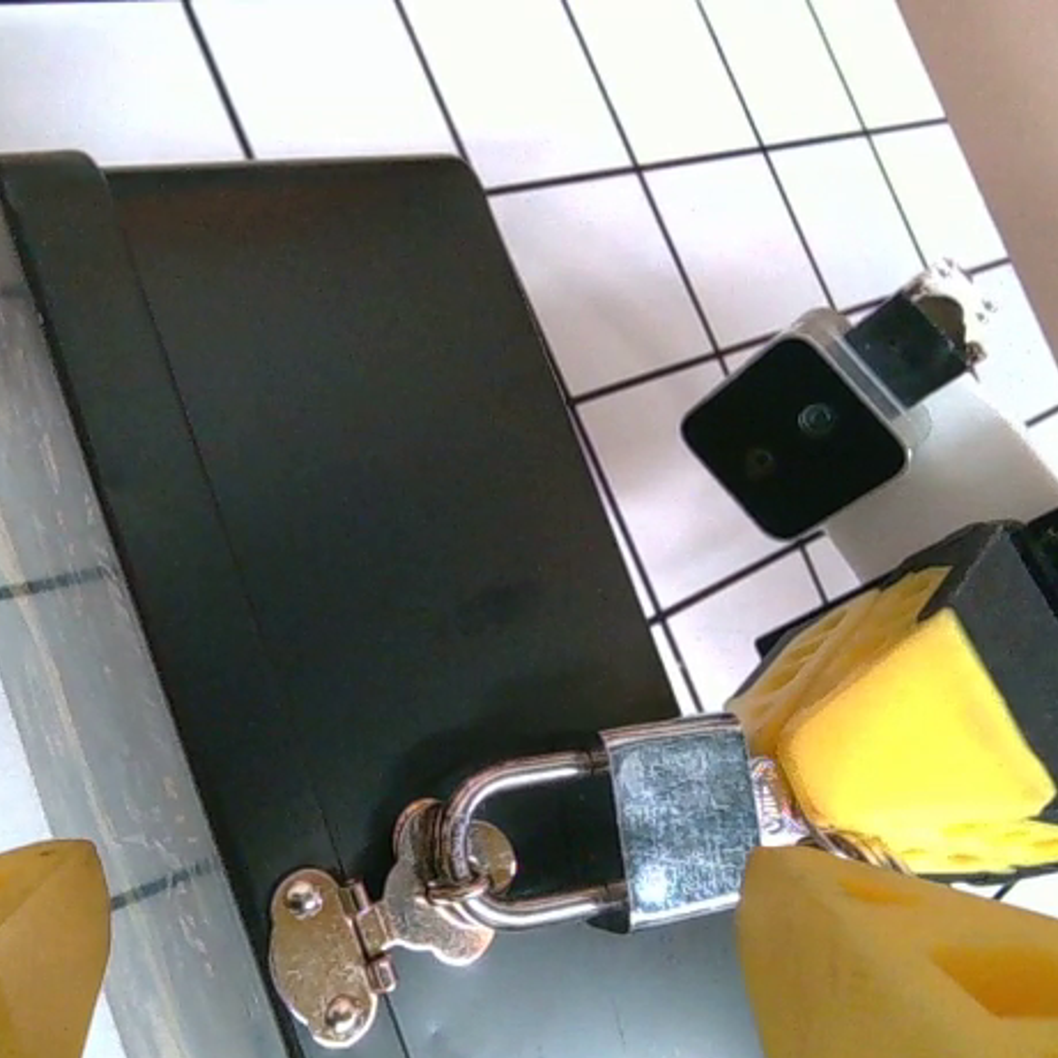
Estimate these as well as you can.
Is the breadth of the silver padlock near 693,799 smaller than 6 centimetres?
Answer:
yep
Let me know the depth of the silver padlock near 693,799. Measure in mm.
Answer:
138 millimetres
